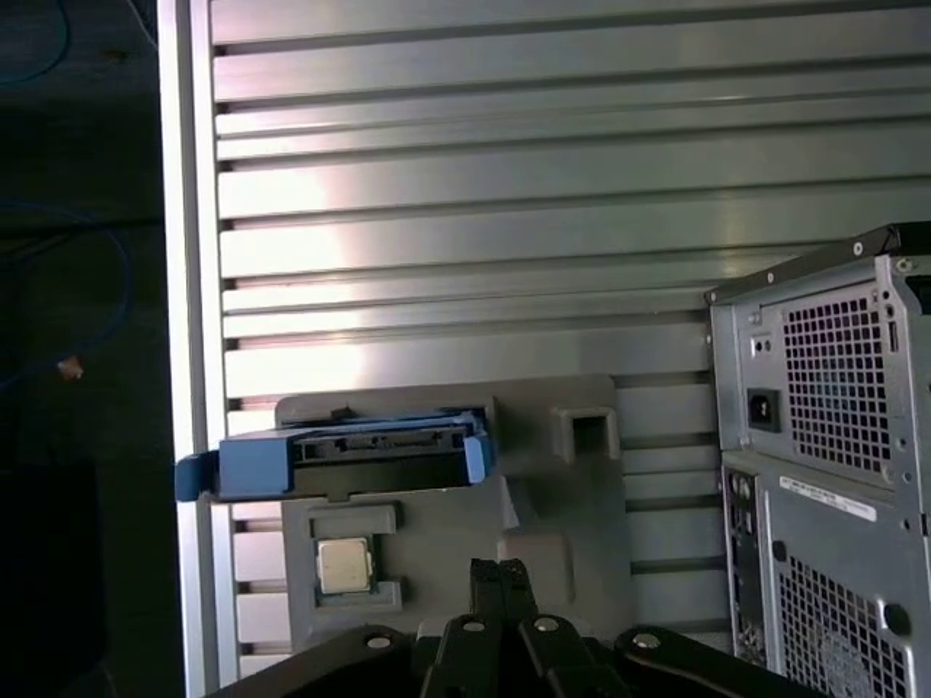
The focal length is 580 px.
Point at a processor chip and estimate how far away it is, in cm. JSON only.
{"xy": [344, 560], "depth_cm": 35.0}
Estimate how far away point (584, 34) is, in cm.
37.6
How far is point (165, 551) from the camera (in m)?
1.162
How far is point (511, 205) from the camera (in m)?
0.375
